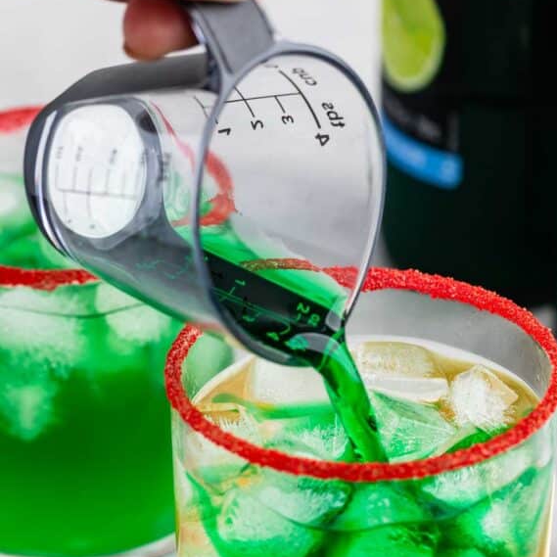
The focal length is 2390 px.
Give the 3D distance separating the spot at pixel (x=343, y=117) and the measuring cup handle near (x=231, y=31). (Unit: centimetres)
4.9 cm.
Work out how far the red sugar rim near (x=382, y=468) is from the camera's viewpoint. (Unit: centimetres)
47.7 cm.
Range to the measuring cup handle? (Unit: centimetres)
46.7 cm.
For my depth test, please say which of the spot at pixel (x=231, y=48) and the spot at pixel (x=57, y=419) is the farther object.
The spot at pixel (x=57, y=419).
What's the depth to the spot at pixel (x=343, y=117)? (Unit: centimetres)
50.9 cm.
Guess how far the spot at pixel (x=343, y=143) is from the lens. (Unit: centimetres)
51.4 cm.
